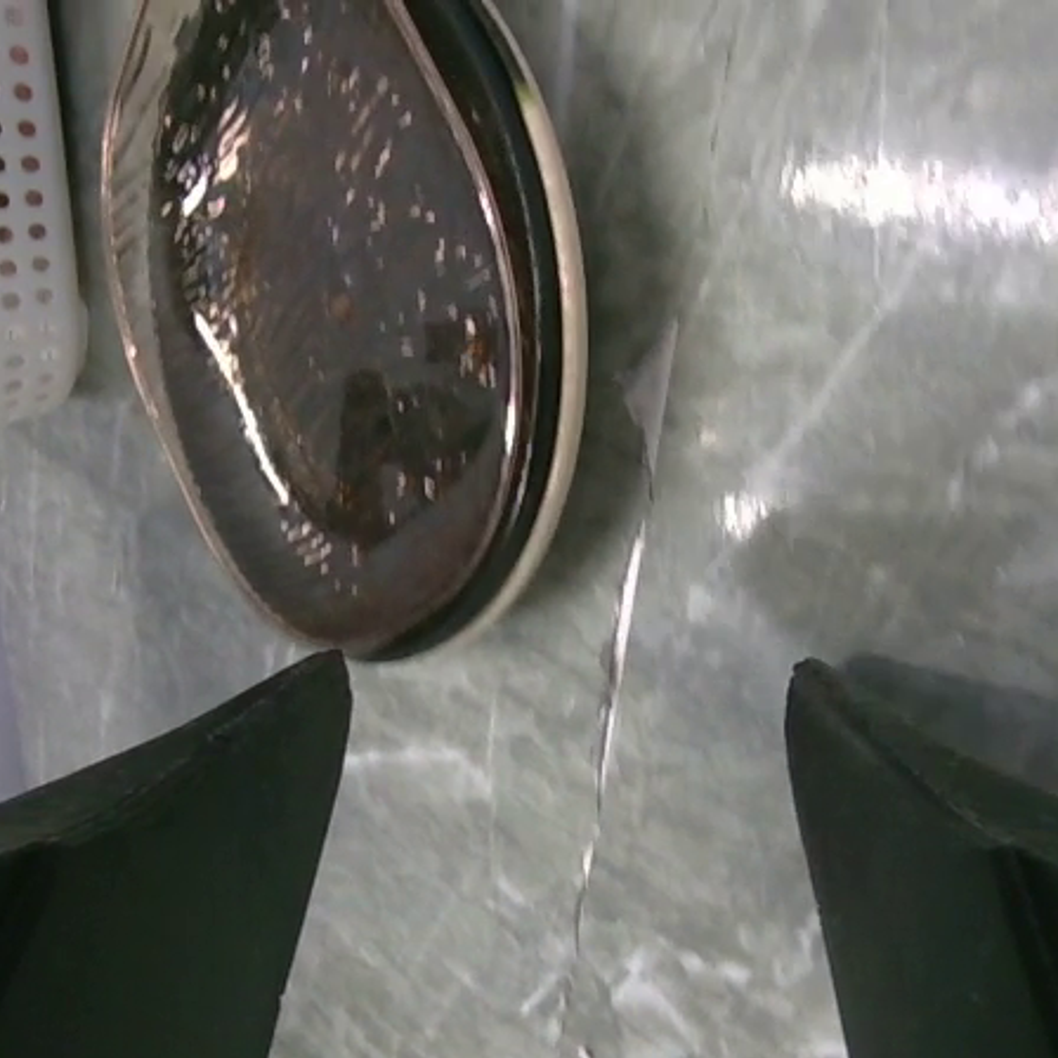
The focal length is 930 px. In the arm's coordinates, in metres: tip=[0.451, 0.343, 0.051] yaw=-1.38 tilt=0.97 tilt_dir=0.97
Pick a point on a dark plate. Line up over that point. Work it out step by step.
Dark plate: pixel (353, 331)
Going straight down, the gripper lands at: (695, 630)
Error right in the image ≈ -0.084 m
Error up in the image ≈ 0.053 m
Image right, in the arm's axes = (cos(yaw), sin(yaw)) = (cos(-1.38), sin(-1.38)) = (0.190, -0.982)
Image up, in the arm's axes = (-sin(yaw), cos(yaw)) = (0.982, 0.190)
Move = error right × image right + error up × image up = -0.084 × (0.190, -0.982) + 0.053 × (0.982, 0.190) = (0.036, 0.093) m
Goal = tip + move = (0.451, 0.343) + (0.036, 0.093) = (0.487, 0.436) m
Length of the move = √(0.036² + 0.093²) = 0.100 m
Lined up before the move (within 0.02 m)? 0.100 ≥ 0.02, so no
